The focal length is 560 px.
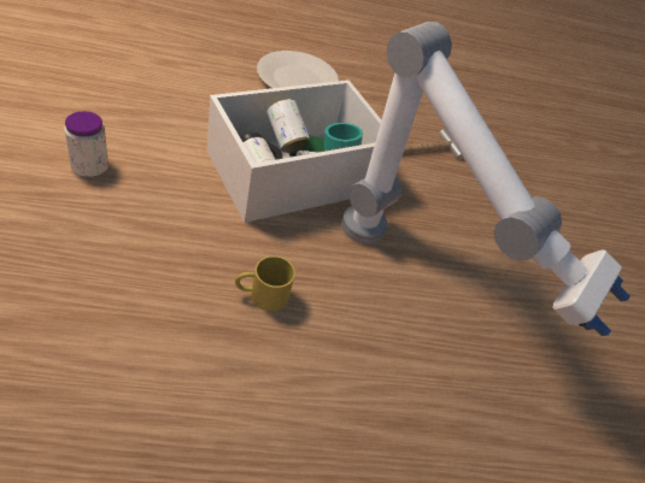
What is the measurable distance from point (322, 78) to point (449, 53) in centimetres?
78.3

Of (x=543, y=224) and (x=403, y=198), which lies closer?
(x=543, y=224)

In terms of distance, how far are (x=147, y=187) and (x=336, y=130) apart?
1.547ft

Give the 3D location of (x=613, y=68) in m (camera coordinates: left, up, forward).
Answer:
(-1.184, 0.708, 2.249)

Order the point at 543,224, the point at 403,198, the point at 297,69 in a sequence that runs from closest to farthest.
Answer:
the point at 543,224 → the point at 403,198 → the point at 297,69

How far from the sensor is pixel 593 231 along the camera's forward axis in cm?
153.5

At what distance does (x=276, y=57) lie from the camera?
1771 millimetres

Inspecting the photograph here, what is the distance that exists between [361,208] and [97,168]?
60.8 centimetres

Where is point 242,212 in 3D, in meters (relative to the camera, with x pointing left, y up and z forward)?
(0.183, 0.067, 1.301)

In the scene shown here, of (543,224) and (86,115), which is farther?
(86,115)

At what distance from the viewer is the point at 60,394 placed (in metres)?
0.973

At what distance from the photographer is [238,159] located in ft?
4.094

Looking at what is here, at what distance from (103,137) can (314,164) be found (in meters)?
0.470

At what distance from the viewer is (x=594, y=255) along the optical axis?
996mm

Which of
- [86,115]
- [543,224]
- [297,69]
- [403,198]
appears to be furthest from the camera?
[297,69]

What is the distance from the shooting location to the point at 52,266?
1134mm

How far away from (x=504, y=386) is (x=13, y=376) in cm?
91.6

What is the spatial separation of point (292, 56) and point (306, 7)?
1.261ft

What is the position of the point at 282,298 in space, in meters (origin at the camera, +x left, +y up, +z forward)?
(0.080, -0.113, 1.140)

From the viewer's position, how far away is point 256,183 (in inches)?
48.25

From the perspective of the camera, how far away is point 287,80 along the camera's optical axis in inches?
67.76

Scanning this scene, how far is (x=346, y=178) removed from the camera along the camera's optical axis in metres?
1.360

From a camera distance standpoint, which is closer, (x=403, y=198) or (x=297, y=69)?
(x=403, y=198)
